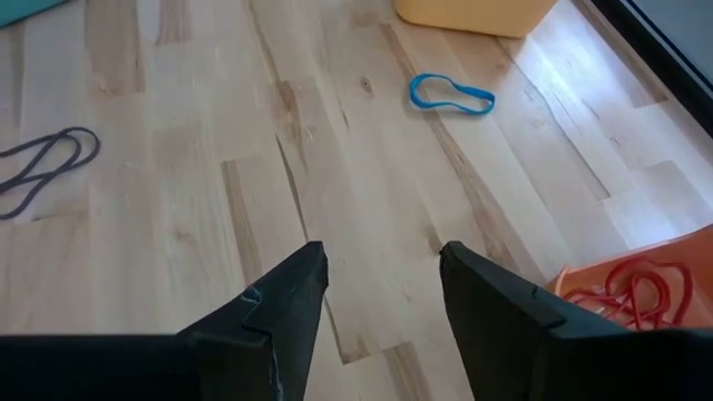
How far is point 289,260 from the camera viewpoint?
8.9cm

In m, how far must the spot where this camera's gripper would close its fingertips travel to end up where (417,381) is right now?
0.135

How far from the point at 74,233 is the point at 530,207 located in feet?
1.024

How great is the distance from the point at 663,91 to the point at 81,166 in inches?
19.29

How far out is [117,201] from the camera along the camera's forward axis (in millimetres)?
241

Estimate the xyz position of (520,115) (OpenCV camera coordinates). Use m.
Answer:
(0.140, -0.070, 0.305)

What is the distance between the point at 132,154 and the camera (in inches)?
10.14

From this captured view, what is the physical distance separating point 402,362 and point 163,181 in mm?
198

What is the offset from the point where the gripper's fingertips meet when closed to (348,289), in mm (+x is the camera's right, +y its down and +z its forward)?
(-15, 39, 120)

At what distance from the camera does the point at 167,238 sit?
0.233 meters

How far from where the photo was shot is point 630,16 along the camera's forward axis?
0.354m

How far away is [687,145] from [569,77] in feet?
0.367

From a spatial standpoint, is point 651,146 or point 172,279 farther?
point 651,146

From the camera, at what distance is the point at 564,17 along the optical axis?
0.368 meters

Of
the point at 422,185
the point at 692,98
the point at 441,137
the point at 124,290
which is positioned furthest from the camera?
the point at 692,98

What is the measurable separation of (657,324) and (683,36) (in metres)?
0.296

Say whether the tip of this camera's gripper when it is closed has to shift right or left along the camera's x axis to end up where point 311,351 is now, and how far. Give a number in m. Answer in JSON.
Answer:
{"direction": "left", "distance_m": 0.021}

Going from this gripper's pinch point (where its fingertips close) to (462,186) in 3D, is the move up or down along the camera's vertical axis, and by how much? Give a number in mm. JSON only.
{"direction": "up", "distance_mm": 27}

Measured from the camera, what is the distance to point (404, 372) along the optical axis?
210 mm

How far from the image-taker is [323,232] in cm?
24.4

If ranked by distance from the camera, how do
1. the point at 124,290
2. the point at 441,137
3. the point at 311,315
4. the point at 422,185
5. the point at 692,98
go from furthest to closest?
the point at 692,98
the point at 441,137
the point at 422,185
the point at 124,290
the point at 311,315

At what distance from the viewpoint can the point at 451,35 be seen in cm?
34.1

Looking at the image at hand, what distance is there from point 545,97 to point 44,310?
1.298 ft

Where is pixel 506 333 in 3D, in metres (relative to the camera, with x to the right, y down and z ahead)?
(0.030, 0.027, 0.071)

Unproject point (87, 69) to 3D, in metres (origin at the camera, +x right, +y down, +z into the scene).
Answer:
(-0.215, -0.103, 0.287)

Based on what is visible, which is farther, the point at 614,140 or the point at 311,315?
the point at 614,140

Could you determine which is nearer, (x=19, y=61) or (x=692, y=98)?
(x=19, y=61)
